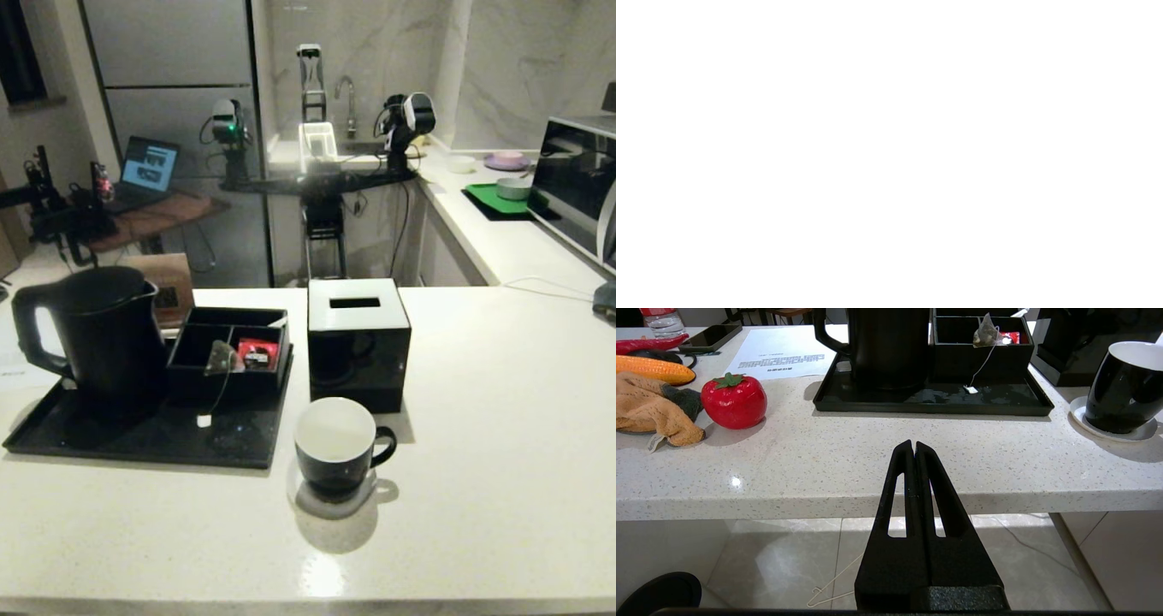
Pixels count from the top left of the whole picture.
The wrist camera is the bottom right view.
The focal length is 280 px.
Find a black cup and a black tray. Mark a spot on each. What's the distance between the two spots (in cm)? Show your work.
Black cup: pixel (1124, 387), depth ≈ 34.3 cm
Black tray: pixel (932, 399), depth ≈ 43.8 cm
Offset in the image plane ≈ 22.5 cm
Depth offset = 43.8 − 34.3 = 9.5 cm
Total distance = √(offset in the image plane² + depth offset²) = √(22.5² + 9.5²) = 24.4 cm
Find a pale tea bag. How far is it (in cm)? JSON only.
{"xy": [986, 331], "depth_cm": 45.4}
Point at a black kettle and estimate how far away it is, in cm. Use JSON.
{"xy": [889, 346], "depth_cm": 42.4}
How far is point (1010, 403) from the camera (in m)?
0.429
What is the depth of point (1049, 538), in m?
1.182
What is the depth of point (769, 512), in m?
0.306
